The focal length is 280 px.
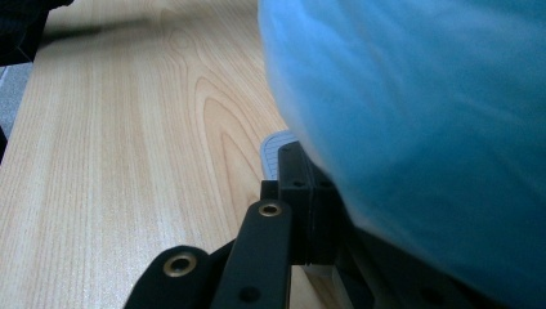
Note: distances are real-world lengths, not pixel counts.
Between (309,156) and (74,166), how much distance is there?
5.59 inches

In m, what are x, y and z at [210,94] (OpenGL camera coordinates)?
(-0.045, 0.044, -0.203)

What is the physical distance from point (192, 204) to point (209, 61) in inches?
5.50

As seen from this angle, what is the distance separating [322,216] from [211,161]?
3.77 inches

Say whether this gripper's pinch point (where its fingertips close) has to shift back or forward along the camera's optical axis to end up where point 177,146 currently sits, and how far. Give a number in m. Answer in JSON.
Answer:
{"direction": "forward", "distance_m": 0.057}

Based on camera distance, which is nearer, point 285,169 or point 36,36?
point 285,169

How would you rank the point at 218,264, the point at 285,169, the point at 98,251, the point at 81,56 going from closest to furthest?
the point at 218,264 → the point at 285,169 → the point at 98,251 → the point at 81,56

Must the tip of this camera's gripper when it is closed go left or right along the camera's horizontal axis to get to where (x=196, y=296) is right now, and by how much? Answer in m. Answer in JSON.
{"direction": "left", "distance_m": 0.022}

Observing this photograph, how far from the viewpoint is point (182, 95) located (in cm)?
20.3

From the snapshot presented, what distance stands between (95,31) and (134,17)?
43mm

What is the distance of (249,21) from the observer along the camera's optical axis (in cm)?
28.3

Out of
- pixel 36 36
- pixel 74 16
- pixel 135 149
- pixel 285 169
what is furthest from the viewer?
pixel 74 16

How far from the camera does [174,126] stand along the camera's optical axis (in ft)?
0.595

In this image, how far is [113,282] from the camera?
117 mm

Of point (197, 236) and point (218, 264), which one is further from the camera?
point (197, 236)

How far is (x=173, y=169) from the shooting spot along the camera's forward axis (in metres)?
0.158

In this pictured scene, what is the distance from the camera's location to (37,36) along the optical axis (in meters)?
0.275

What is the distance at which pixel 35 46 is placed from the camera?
0.877ft

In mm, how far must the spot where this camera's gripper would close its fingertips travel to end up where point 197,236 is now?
56

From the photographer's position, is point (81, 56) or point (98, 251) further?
point (81, 56)

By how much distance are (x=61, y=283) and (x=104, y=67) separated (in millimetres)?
178

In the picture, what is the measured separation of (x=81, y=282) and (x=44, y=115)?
135mm

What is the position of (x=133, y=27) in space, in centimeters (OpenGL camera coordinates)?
(-14.0, 12.9, -28.1)

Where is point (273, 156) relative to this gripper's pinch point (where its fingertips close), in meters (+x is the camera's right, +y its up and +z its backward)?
(-0.008, 0.008, -0.027)

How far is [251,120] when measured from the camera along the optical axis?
7.24 inches

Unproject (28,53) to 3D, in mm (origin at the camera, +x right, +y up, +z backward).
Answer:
(-229, 96, -261)

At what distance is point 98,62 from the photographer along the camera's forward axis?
0.779 feet
